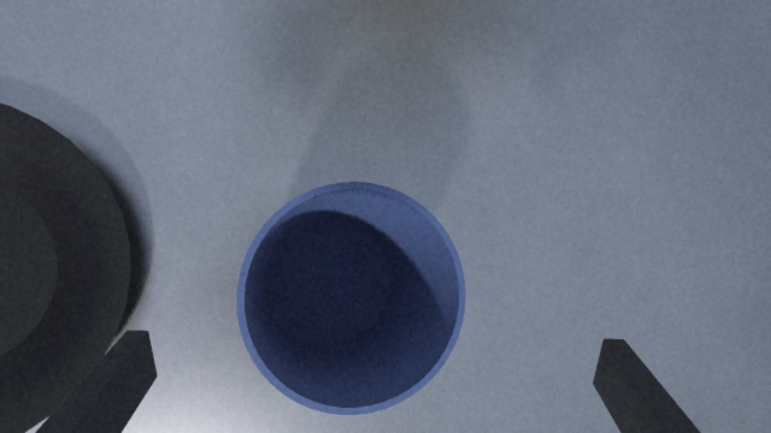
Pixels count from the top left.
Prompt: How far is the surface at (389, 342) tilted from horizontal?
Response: 88°

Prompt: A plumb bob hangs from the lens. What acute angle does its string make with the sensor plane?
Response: 77°

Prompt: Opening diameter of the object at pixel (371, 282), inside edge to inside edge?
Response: 0.067 m

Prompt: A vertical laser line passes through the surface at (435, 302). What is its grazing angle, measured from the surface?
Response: 0°

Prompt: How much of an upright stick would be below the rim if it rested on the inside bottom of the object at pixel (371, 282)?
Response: 0.088 m

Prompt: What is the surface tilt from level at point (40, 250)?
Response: 0°

